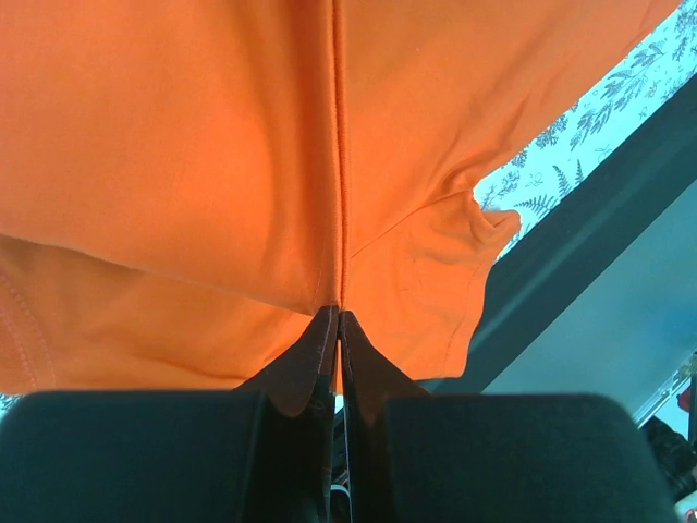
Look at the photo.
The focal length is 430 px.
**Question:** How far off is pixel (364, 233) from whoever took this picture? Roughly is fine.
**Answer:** 26 centimetres.

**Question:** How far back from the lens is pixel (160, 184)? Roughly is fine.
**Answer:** 15 centimetres.

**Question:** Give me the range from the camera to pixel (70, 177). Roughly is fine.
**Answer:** 14 centimetres.

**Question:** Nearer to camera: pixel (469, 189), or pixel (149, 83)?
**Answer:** Pixel (149, 83).

